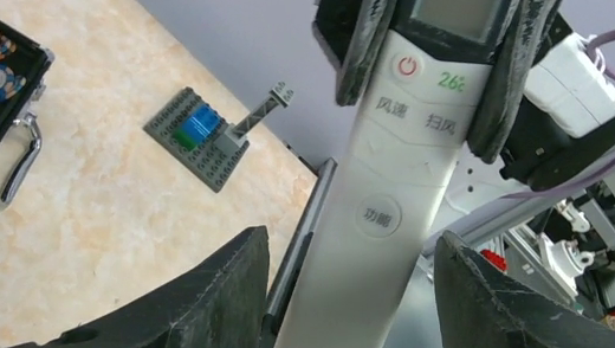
* **depth at pixel (308, 32) (centimetres):** 85.6
* **pixel (509, 37) camera distance (centimetres):** 12.6
* **camera range to pixel (150, 15) (centimetres):** 82.9
* **distance from camera to pixel (518, 336) (centimetres):** 7.3
* **pixel (350, 7) depth from viewpoint (centimetres):** 17.9
* **farther object (pixel (437, 57) | pixel (503, 214)):** pixel (503, 214)
* **d(pixel (503, 214), pixel (437, 57)) (centimetres):** 87.9
